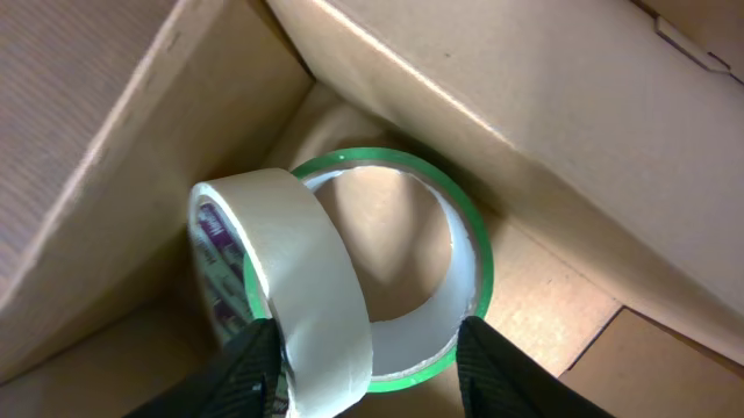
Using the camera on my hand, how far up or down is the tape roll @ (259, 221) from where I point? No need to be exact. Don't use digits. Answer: up by one inch
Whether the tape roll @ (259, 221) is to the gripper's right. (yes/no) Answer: no
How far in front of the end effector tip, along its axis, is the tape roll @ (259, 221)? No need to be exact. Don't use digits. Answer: one inch
